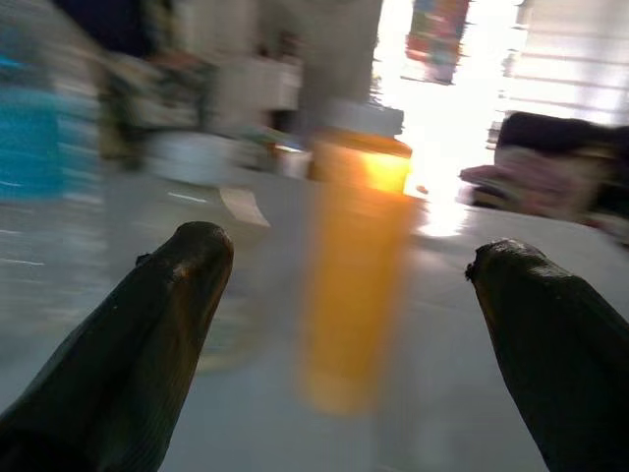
A straight line from the point at column 523, row 371 to the orange juice bottle at pixel column 354, row 284 would be 11.0 cm long.
Of the orange juice bottle at pixel column 354, row 284 and the point at column 149, row 455, the camera is farther from the orange juice bottle at pixel column 354, row 284.
By my estimate, the point at column 200, row 245 is 8.4 cm from the camera.
The point at column 523, row 371 lies at roughly 8.0 cm from the camera.
The scene depth at the point at column 177, row 333 is 7.0 cm.
The depth of the point at column 336, row 250 is 18.5 cm.
